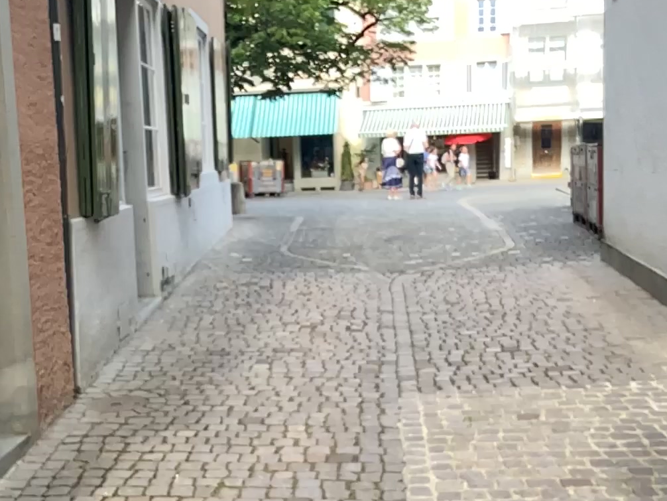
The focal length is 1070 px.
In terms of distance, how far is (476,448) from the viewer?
4263 millimetres

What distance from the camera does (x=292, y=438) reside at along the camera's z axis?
4481 mm

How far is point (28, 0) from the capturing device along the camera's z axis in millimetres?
4548

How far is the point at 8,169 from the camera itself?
436cm

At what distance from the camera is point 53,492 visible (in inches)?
151

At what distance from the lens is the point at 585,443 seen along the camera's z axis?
425cm

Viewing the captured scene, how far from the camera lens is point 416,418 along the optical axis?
4711 millimetres

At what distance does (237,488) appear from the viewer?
389 cm

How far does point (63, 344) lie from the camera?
4.91 meters
